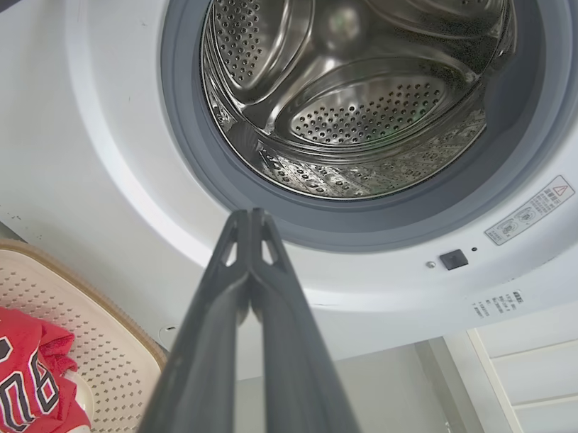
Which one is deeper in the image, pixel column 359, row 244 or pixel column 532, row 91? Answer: Pixel column 359, row 244
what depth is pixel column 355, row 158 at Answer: 0.760 metres
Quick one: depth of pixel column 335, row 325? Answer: 0.461 metres
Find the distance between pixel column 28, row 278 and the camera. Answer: 0.374 metres
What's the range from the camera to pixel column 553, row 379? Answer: 1.903 metres
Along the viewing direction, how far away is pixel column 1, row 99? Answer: 0.323 metres
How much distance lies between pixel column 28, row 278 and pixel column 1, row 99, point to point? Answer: 0.198 metres
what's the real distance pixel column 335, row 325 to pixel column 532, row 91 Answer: 0.325 metres
